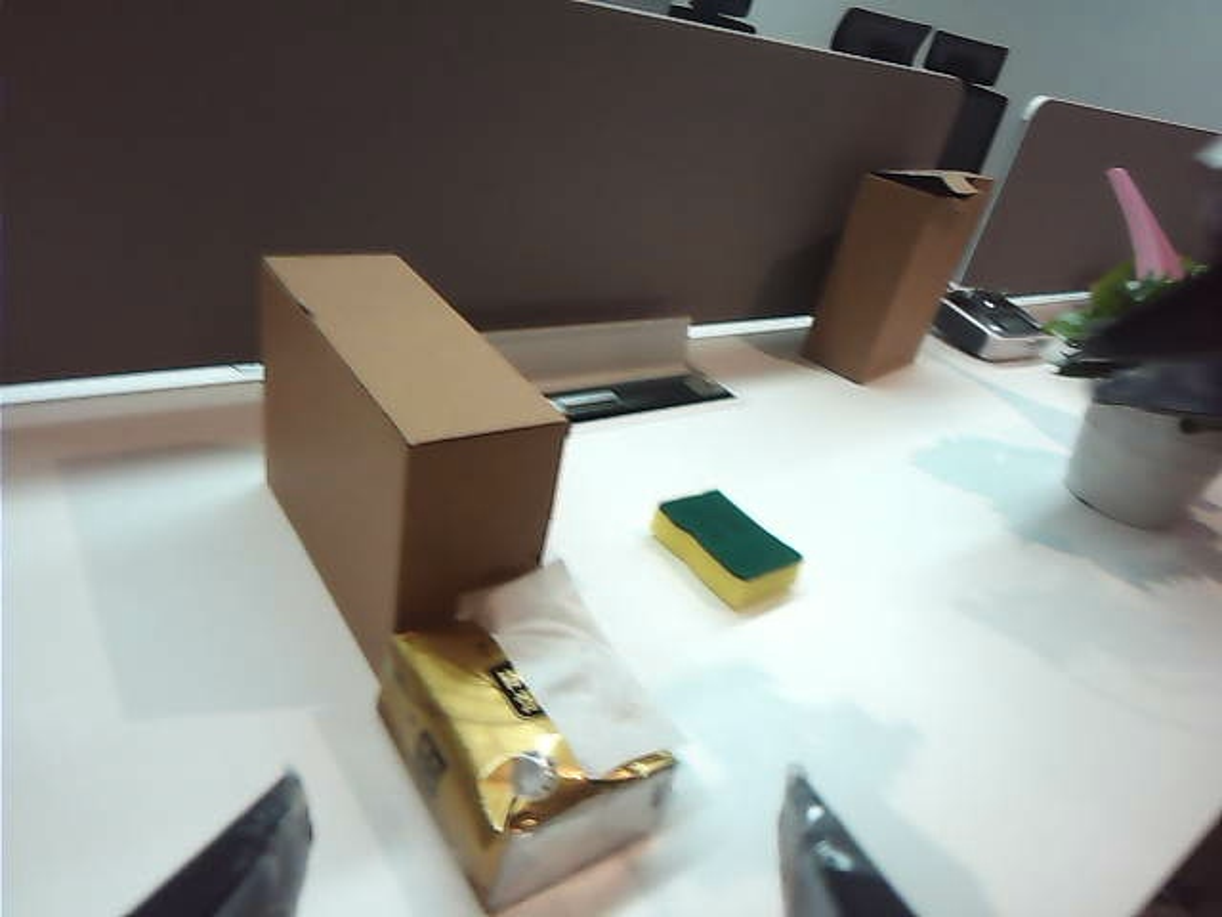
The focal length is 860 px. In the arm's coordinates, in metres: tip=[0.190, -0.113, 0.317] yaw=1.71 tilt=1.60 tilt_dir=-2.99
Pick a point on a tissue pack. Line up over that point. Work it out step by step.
Tissue pack: pixel (516, 765)
Going straight down, the gripper lands: below the picture
Error right in the picture: about -0.009 m
Error up in the picture: about 0.225 m
Picture right, in the arm's axes = (cos(yaw), sin(yaw)) = (cos(1.71), sin(1.71)) = (-0.139, 0.990)
Picture up, in the arm's axes = (-sin(yaw), cos(yaw)) = (-0.990, -0.139)
Move = error right * picture right + error up * picture up = -0.009 * (-0.139, 0.990) + 0.225 * (-0.990, -0.139) = (-0.221, -0.040) m
Goal = tip + move = (0.190, -0.113) + (-0.221, -0.040) = (-0.031, -0.153) m
Distance to move = sqrt((-0.221)^2 + (-0.040)^2) = 0.225 m
Lined up already (within 0.02 m)? 0.225 >= 0.02, so no
